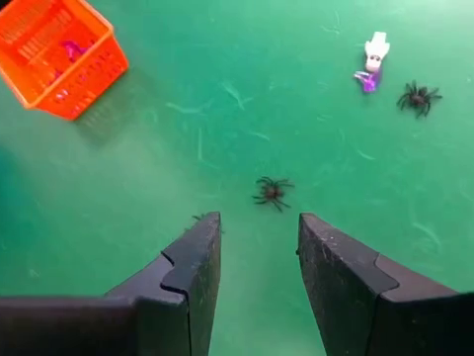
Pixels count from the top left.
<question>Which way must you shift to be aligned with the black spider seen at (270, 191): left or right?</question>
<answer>From the hand's current position, the black spider seen at (270, 191) is to the right.</answer>
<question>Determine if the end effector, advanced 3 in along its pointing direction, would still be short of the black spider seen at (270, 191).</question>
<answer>yes</answer>
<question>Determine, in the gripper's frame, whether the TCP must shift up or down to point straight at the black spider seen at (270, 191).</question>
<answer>In the gripper's own frame, pointing straight at the black spider seen at (270, 191) requires the gripper to move down.</answer>
